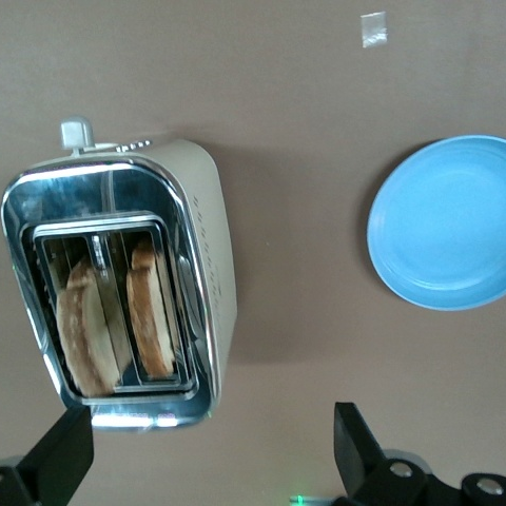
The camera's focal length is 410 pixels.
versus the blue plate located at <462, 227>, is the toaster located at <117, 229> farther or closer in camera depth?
Closer

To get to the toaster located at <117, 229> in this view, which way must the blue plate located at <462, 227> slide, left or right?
Left

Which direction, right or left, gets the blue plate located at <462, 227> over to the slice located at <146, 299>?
Left

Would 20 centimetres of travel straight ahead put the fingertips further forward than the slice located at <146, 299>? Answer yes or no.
Yes

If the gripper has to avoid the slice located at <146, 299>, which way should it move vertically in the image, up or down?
Down

